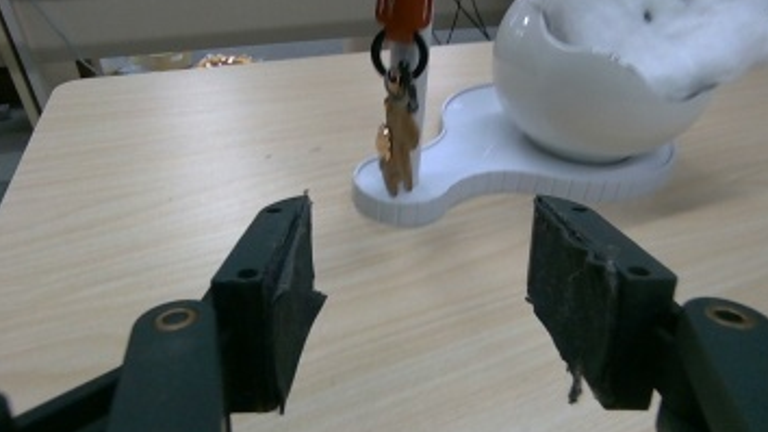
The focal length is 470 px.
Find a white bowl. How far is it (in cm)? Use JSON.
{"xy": [580, 100], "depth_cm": 26.2}
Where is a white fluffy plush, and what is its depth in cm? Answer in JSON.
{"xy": [662, 1], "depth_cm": 27.2}
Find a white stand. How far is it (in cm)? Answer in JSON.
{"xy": [482, 159], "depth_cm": 30.4}
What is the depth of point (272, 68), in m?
0.48
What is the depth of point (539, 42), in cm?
26.5
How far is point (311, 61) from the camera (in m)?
0.50
